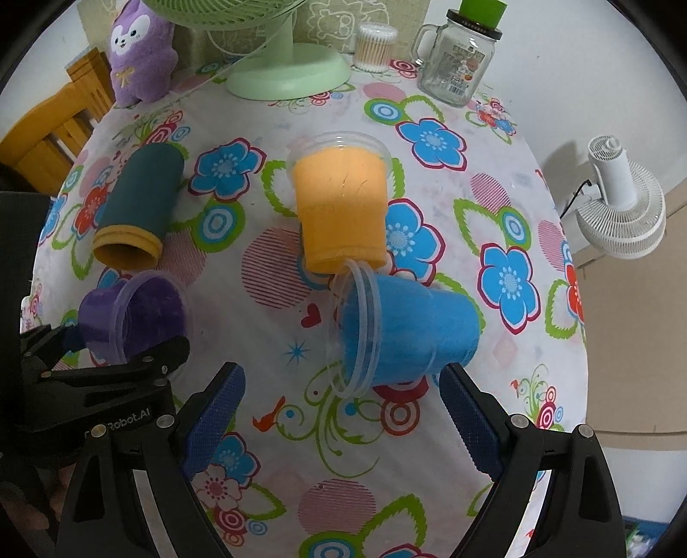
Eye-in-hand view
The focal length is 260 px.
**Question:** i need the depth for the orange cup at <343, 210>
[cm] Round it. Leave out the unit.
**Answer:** 15

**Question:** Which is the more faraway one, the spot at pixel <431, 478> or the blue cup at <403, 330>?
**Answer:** spot at pixel <431, 478>

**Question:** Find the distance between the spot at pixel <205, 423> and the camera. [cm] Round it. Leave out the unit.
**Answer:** 7

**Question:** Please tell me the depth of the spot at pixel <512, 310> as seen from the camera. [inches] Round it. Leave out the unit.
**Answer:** 8

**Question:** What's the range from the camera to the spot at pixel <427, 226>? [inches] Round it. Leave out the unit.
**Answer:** 8

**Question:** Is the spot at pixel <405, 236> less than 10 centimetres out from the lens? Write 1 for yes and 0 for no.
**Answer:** 0

